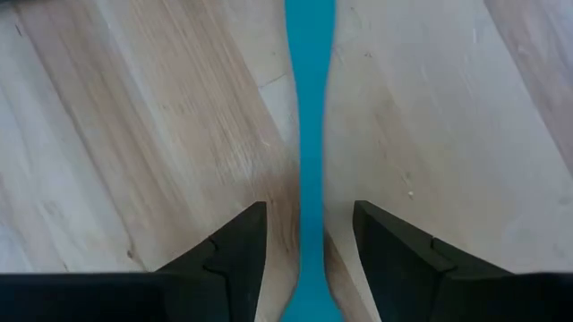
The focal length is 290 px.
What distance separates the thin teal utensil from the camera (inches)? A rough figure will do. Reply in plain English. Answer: The estimated depth of the thin teal utensil from the camera is 4 inches.
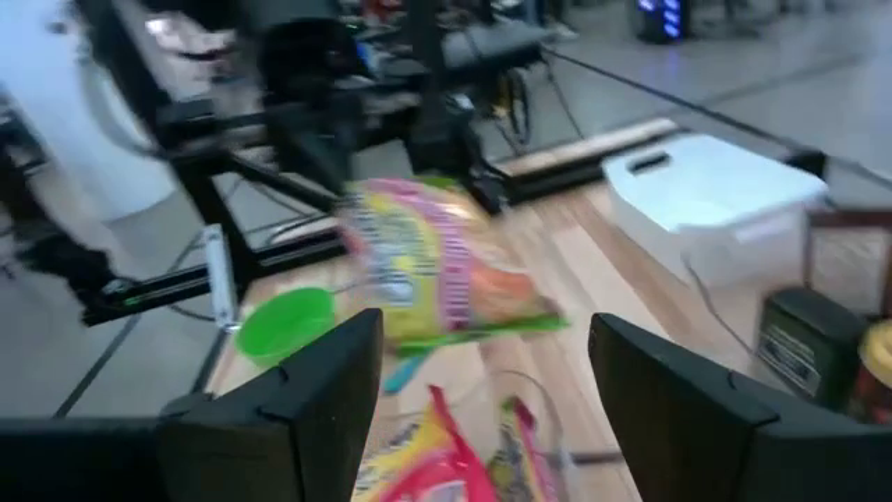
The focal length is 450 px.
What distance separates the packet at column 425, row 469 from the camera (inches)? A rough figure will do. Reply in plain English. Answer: The estimated depth of the packet at column 425, row 469 from the camera is 9 inches.
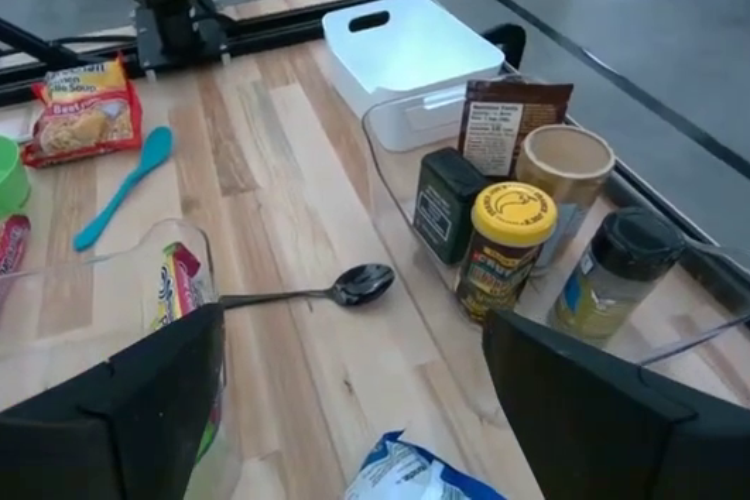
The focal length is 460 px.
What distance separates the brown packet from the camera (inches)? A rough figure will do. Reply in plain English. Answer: The estimated depth of the brown packet from the camera is 14 inches.
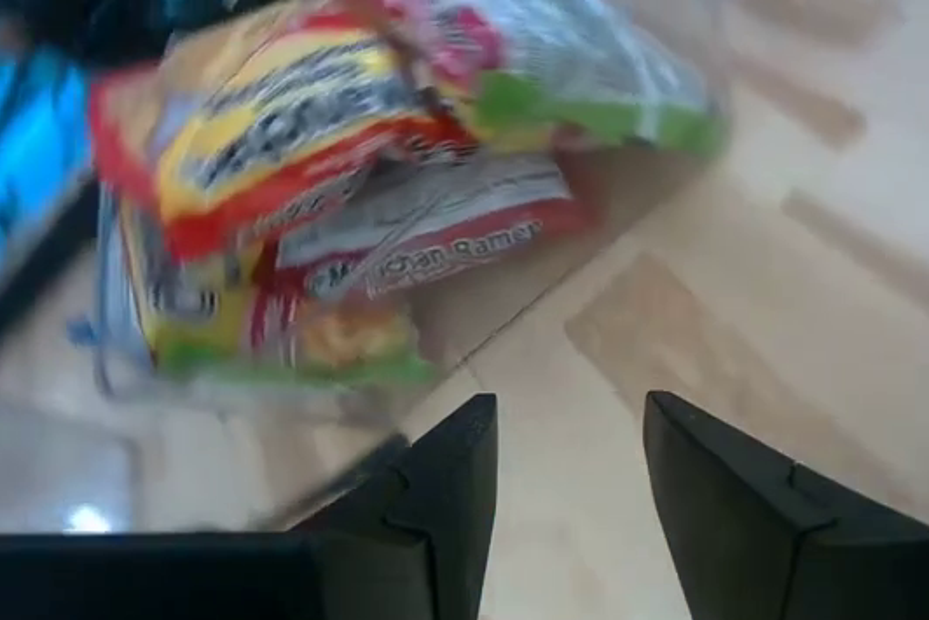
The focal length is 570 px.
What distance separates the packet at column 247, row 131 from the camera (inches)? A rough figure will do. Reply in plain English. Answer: The estimated depth of the packet at column 247, row 131 from the camera is 7 inches.
